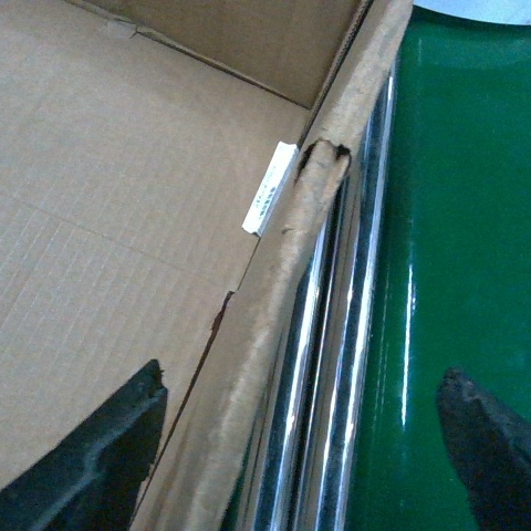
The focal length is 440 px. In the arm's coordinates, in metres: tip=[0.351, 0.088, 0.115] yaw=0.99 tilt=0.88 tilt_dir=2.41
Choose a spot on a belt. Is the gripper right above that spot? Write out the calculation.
Belt: pixel (486, 220)
Spot straight below the gripper: (227, 406)
Offset right in the picture ≈ 0.192 m
Offset up in the picture ≈ 0.140 m
Picture right, in the arm's axes = (cos(yaw), sin(yaw)) = (cos(0.99), sin(0.99)) = (0.549, 0.836)
Picture up, in the arm's axes = (-sin(yaw), cos(yaw)) = (-0.836, 0.549)
Move = offset right × picture right + offset up × picture up = 0.192 × (0.549, 0.836) + 0.140 × (-0.836, 0.549) = (-0.012, 0.237) m
Goal = tip + move = (0.351, 0.088) + (-0.012, 0.237) = (0.339, 0.325) m
Distance to move = √((-0.012)² + 0.237²) = 0.237 m
Lined up (within 0.02 m)? 0.237 ≥ 0.02, so no
